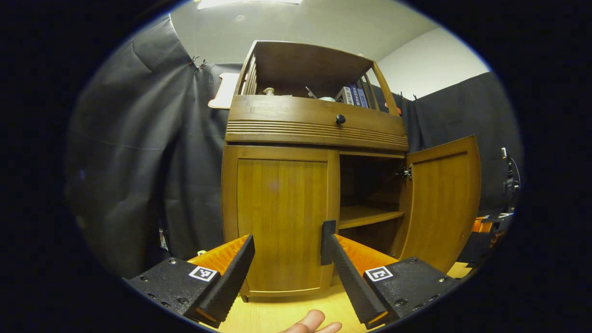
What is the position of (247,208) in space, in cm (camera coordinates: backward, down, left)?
(-30.1, 10.0, 10.2)

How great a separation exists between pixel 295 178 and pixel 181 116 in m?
0.69

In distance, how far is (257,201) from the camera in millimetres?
308

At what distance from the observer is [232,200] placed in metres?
0.29

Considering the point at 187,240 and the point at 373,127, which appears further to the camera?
the point at 187,240

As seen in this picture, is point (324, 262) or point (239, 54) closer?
point (324, 262)

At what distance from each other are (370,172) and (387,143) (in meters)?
0.26

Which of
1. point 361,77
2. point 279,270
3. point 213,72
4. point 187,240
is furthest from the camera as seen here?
point 213,72

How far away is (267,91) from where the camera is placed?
591 mm

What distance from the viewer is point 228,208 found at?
289 millimetres

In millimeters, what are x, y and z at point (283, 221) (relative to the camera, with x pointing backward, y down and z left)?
(-313, 135, 26)

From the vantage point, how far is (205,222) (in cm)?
62.0

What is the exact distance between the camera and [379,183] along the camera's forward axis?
54.9cm

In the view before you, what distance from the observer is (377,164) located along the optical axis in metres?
0.57

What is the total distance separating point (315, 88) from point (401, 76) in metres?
0.89

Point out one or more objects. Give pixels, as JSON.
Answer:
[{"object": "pale tabletop", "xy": [273, 314]}]

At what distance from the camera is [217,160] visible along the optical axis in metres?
0.68

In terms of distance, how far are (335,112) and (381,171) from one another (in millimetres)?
339
